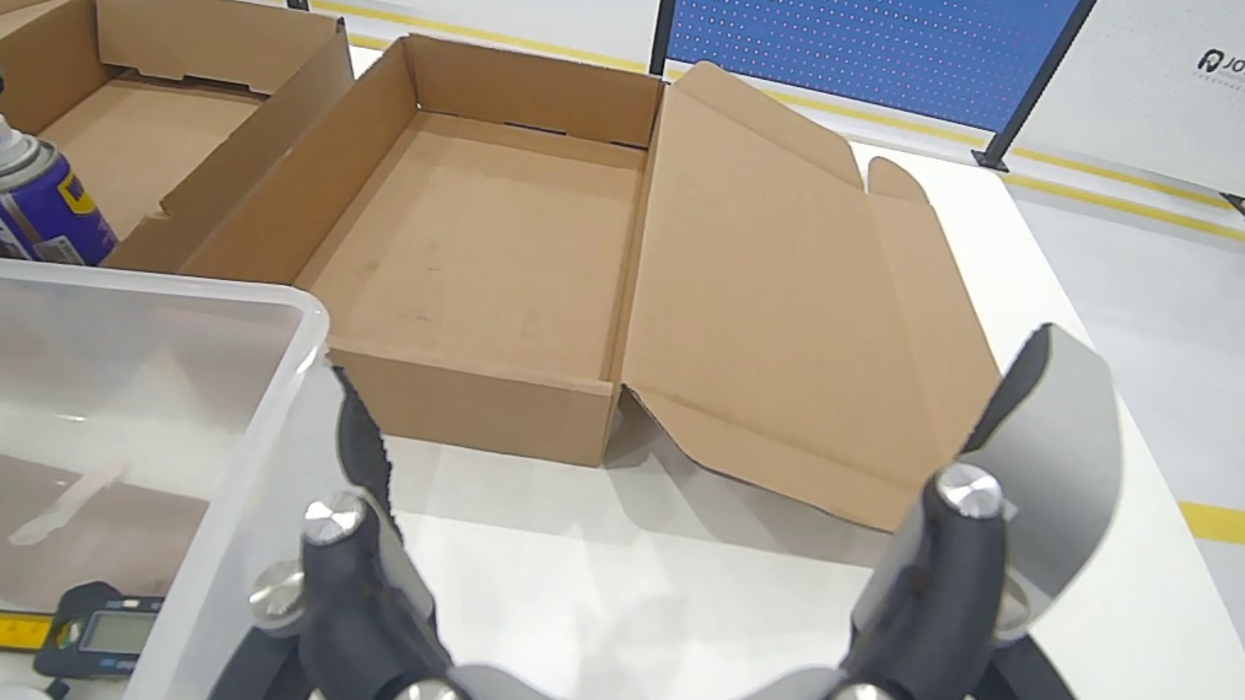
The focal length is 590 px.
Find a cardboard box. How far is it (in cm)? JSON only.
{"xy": [518, 238], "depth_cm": 41.5}
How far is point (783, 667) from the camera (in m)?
0.258
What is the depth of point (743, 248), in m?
0.373
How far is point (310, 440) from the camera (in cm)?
9.2
